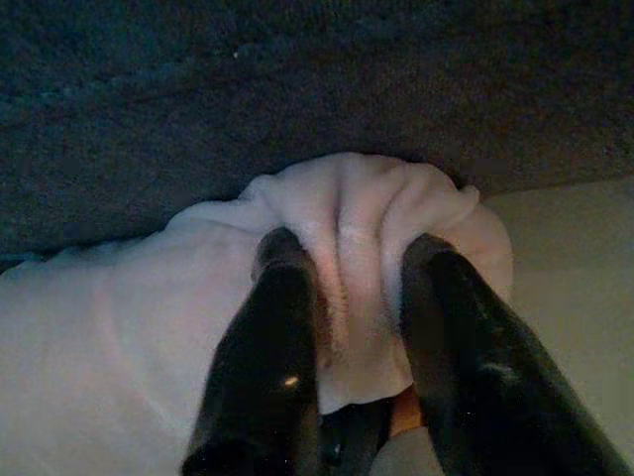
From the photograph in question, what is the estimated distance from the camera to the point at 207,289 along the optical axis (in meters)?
0.11

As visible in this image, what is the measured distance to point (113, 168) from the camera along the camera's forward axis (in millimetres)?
95

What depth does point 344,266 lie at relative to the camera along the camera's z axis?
0.290 feet

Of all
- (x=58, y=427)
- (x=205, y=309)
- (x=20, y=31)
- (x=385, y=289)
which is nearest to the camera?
(x=20, y=31)

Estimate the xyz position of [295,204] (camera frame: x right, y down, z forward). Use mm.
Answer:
(-5, -7, 95)

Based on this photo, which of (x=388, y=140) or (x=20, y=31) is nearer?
(x=20, y=31)

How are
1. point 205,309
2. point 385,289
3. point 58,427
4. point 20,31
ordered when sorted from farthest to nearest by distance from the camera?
point 58,427, point 205,309, point 385,289, point 20,31

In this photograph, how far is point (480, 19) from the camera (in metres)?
0.06

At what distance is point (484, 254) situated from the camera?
0.11 metres

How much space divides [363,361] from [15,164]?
0.300 feet

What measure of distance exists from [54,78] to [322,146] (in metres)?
0.05

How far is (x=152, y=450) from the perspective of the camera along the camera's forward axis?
12.7cm

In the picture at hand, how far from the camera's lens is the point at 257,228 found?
109mm

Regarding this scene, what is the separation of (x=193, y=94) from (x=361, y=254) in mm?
47

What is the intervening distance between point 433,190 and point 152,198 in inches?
3.14

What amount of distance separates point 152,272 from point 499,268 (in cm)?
10.3

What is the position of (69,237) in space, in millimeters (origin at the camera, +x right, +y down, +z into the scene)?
(-90, 1, 145)

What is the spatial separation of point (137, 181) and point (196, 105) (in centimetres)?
3.9

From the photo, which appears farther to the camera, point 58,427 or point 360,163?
point 58,427

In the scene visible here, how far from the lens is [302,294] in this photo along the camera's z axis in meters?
0.07

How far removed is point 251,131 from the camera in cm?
8.7

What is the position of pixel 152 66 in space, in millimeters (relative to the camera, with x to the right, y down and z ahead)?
(-28, -29, 68)

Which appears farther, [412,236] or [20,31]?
[412,236]
